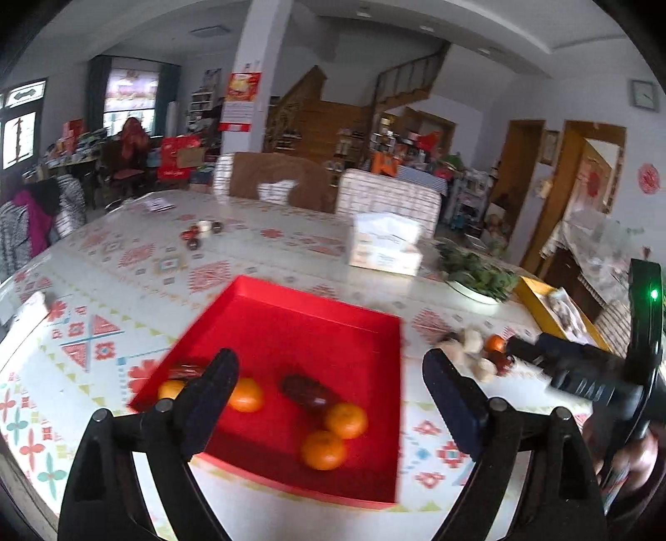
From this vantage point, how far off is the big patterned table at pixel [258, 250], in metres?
Its depth is about 0.484 metres.
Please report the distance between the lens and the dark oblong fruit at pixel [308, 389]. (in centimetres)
Its depth is about 22.3 centimetres.
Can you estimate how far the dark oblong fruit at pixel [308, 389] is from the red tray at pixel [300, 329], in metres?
It comes to 0.108 metres.
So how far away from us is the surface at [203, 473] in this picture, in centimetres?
14.9 centimetres or so.
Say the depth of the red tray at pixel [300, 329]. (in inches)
It's roughly 12.7 inches from the lens.
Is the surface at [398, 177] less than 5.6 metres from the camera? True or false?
true
